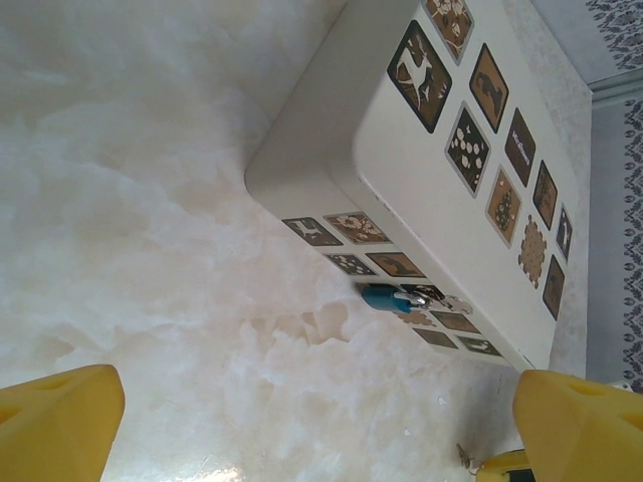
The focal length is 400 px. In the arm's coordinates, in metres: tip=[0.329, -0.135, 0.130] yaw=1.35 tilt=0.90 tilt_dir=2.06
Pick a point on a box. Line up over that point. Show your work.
Box: pixel (422, 181)
Going straight down, the gripper lands at: (139, 333)
Offset right in the picture ≈ 0.092 m
Offset up in the picture ≈ 0.070 m
Picture right, in the arm's axes = (cos(yaw), sin(yaw)) = (cos(1.35), sin(1.35)) = (0.219, 0.976)
Picture up, in the arm's axes = (-sin(yaw), cos(yaw)) = (-0.976, 0.219)
Move = offset right × picture right + offset up × picture up = 0.092 × (0.219, 0.976) + 0.070 × (-0.976, 0.219) = (-0.048, 0.105) m
Target = tip + move = (0.329, -0.135) + (-0.048, 0.105) = (0.281, -0.030) m
Length of the move = √((-0.048)² + 0.105²) = 0.115 m
Lined up to begin with (within 0.02 m)? 0.115 ≥ 0.02, so no
